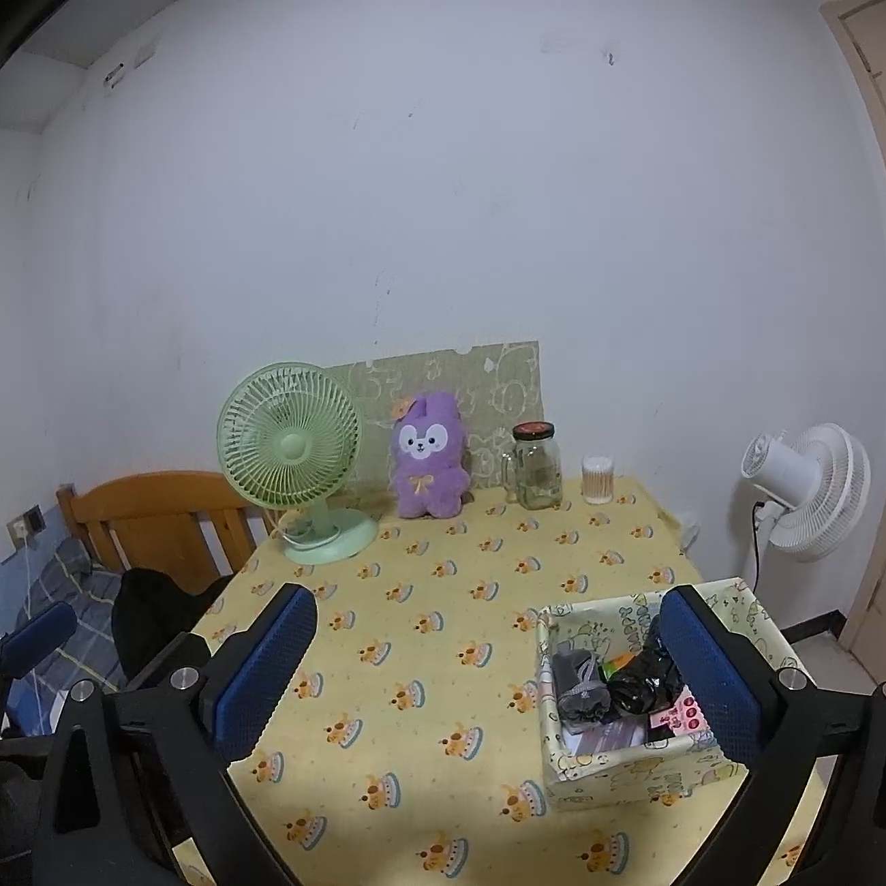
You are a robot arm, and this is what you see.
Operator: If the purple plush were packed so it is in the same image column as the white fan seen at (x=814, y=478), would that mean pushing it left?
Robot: no
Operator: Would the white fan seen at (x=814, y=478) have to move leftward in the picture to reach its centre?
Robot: yes
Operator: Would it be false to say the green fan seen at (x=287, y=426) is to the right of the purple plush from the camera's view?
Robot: yes
